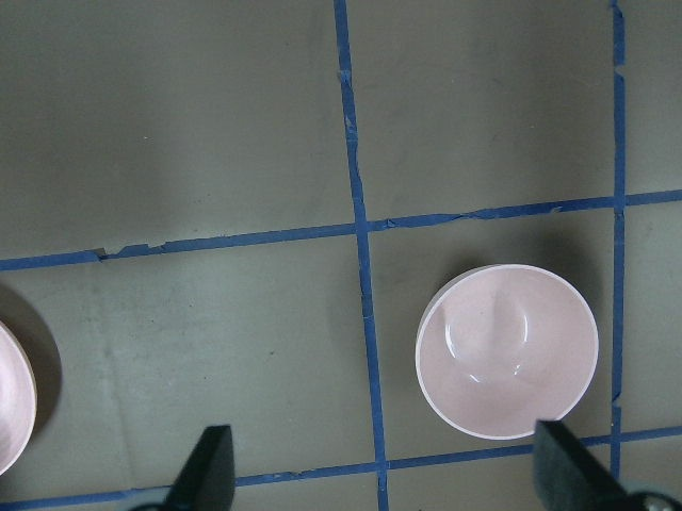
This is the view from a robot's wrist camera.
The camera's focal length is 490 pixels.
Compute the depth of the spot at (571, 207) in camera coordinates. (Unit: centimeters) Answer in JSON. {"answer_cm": 44.6}
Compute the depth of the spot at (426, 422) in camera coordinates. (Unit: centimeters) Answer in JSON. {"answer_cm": 48.0}
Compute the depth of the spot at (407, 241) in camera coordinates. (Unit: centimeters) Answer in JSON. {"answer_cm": 44.5}
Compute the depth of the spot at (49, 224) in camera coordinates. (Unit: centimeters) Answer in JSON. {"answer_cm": 42.8}
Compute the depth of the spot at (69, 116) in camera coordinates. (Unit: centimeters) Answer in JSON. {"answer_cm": 41.2}
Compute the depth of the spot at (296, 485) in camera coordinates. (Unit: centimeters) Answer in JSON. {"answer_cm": 48.5}
